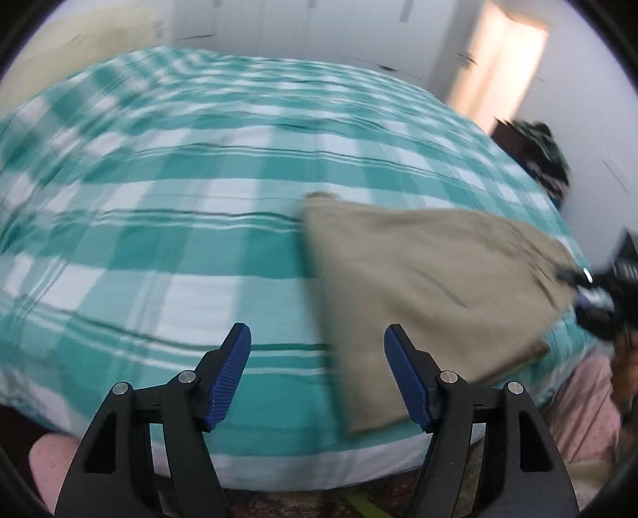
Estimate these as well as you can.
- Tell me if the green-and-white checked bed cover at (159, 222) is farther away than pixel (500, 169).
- no
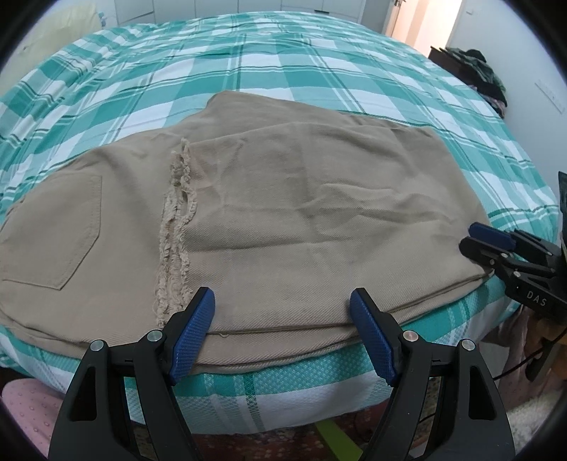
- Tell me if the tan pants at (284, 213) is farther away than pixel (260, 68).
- no
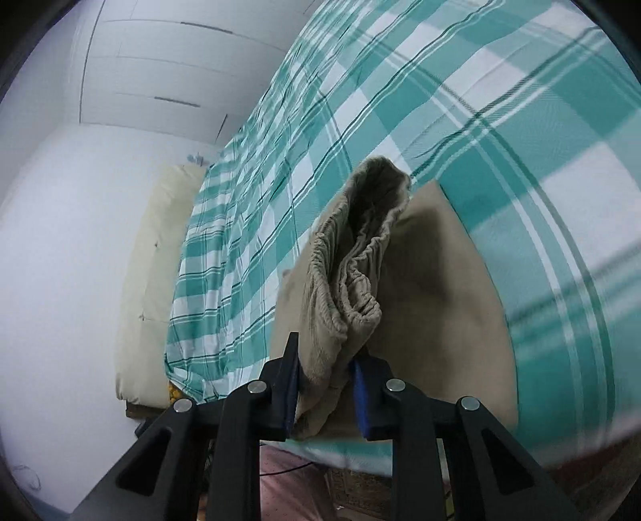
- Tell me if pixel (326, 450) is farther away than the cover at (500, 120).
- yes
